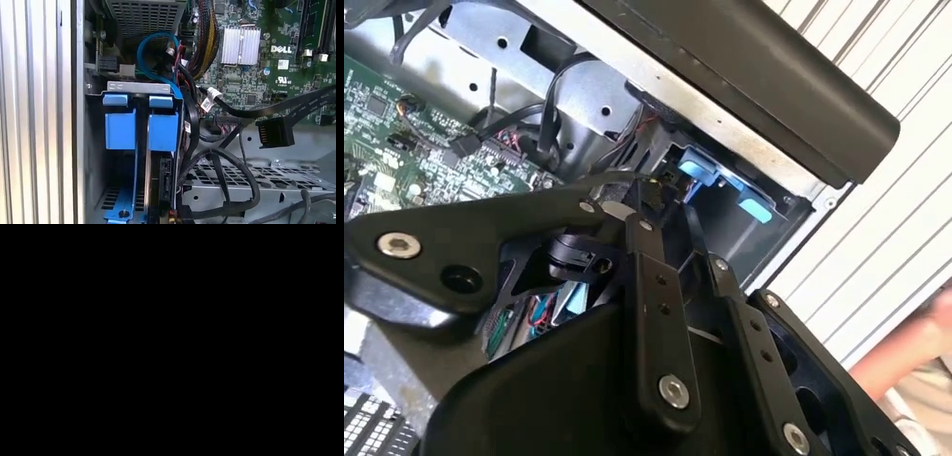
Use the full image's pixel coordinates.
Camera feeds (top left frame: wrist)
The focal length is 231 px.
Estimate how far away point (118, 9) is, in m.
0.158
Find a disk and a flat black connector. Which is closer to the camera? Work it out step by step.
Disk: at (162, 134), depth: about 16.5 cm
Flat black connector: at (274, 133), depth: about 10.7 cm
Compare the depths: 10.7 < 16.5
Answer: flat black connector
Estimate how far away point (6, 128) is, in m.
0.317
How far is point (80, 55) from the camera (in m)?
0.143
